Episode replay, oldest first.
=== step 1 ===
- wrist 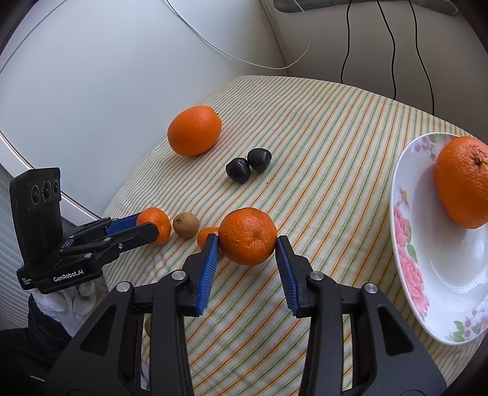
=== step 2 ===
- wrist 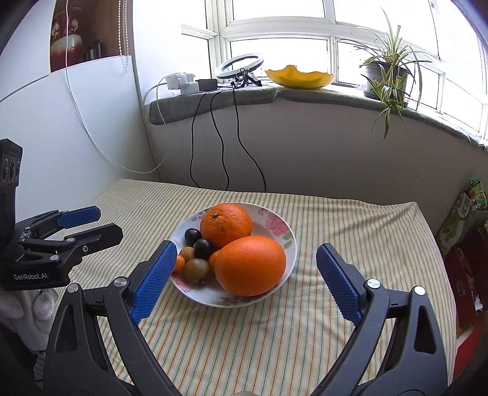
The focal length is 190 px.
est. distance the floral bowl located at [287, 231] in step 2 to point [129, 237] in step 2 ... 29.1 centimeters
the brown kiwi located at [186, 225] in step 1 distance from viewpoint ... 16.7 centimeters
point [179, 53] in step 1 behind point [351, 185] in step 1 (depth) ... 12.7 centimeters
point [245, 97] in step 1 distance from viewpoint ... 29.8 centimeters
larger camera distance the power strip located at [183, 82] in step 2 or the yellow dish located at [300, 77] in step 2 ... The power strip
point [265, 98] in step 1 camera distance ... 27.4 centimeters
